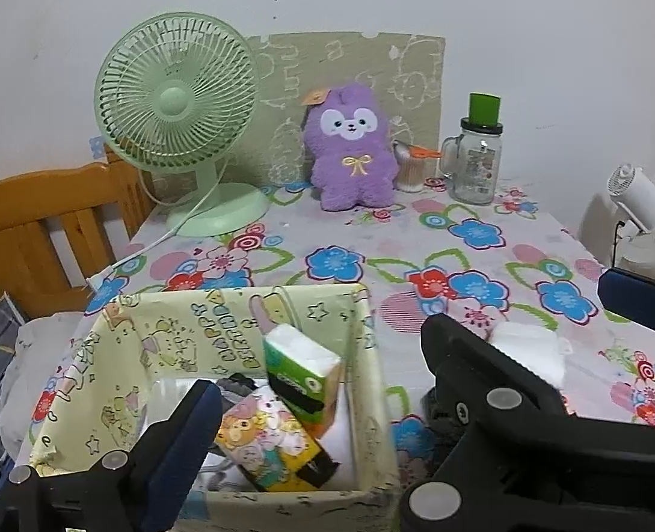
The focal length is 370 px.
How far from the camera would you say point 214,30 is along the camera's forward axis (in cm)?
36.5

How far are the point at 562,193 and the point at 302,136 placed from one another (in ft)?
2.028

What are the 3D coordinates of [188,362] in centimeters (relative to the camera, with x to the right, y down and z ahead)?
(-11.4, 7.7, 28.0)

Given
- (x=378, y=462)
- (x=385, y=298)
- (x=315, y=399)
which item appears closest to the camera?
(x=378, y=462)

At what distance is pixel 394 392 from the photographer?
0.954 feet

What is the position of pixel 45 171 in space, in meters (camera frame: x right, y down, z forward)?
(-0.589, -0.205, 0.588)

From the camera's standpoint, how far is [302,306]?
0.843 ft

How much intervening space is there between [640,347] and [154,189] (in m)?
0.827

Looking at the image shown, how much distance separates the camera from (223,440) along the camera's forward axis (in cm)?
20.0

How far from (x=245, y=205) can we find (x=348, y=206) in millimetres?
161

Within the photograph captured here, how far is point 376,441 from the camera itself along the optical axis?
0.155 m

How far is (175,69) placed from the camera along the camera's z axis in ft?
1.217

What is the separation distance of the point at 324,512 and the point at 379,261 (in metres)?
0.350

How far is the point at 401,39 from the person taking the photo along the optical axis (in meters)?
0.565

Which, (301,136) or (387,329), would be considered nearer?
(387,329)

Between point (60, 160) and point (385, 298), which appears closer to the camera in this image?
point (385, 298)

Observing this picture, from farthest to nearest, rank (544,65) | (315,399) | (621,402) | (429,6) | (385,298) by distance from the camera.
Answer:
1. (544,65)
2. (429,6)
3. (385,298)
4. (621,402)
5. (315,399)

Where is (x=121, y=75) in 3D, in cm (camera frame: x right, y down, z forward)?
(-25.5, -23.6, 35.9)

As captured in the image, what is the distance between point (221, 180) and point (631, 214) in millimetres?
880

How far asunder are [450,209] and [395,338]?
316 millimetres

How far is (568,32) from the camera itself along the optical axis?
53.7 cm

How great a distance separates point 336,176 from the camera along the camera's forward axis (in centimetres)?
55.9
